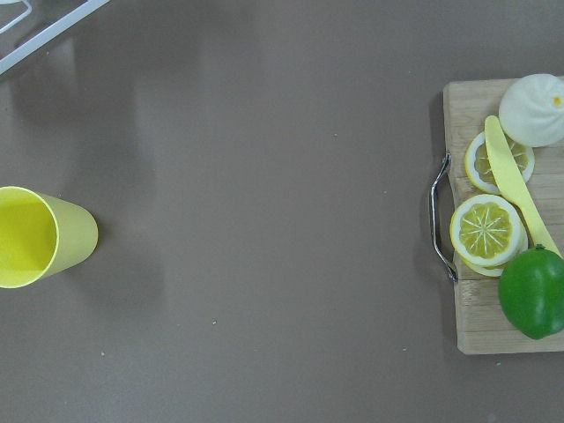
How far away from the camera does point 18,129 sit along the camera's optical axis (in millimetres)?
382

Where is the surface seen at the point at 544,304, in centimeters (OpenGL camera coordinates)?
(19.0, -6.6, -29.7)

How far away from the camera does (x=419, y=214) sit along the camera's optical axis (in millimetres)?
363

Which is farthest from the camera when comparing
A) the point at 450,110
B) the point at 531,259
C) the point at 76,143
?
the point at 76,143

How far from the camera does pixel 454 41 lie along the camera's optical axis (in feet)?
1.219

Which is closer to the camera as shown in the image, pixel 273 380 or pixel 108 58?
pixel 273 380

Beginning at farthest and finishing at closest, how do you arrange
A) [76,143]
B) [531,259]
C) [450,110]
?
[76,143]
[450,110]
[531,259]

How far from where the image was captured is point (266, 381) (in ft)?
1.180

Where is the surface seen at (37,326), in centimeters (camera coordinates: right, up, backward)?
(-22.2, -10.2, -37.0)

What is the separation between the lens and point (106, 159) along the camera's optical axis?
1.236 ft

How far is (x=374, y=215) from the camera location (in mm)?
365

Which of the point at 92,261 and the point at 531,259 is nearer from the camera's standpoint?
the point at 531,259

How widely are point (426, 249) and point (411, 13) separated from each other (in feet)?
0.707

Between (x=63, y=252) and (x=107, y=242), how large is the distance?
0.048 m

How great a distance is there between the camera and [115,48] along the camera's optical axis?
0.384 m

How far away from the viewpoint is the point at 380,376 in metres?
0.356

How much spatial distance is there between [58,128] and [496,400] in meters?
0.461

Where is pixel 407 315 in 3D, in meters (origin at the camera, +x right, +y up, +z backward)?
(0.109, -0.088, -0.358)

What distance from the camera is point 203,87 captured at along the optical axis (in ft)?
1.242

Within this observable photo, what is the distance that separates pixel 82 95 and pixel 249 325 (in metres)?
0.263

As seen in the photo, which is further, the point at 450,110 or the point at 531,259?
the point at 450,110

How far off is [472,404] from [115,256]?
34.0 cm

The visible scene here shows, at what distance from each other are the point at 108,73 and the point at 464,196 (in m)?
0.339
